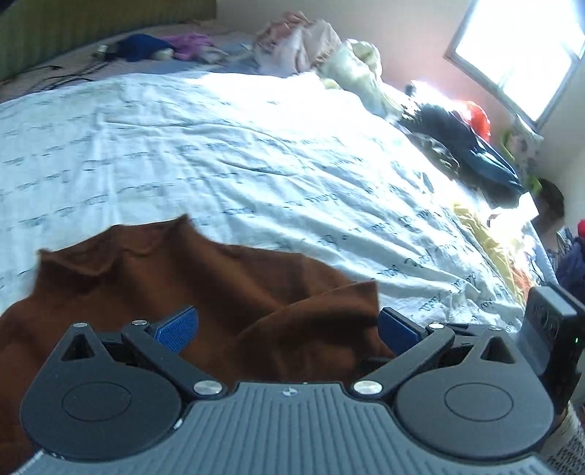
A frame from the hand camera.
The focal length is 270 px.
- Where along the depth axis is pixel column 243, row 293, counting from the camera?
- 8.9 in.
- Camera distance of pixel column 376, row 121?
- 22.5 in.
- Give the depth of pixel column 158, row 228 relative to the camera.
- 9.7 in.
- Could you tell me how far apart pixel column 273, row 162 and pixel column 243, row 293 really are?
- 8.5 in.
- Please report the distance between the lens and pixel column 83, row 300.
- 6.9 in.
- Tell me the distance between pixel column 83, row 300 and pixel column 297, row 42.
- 34.8 in.
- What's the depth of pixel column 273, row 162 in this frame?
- 14.7 in.
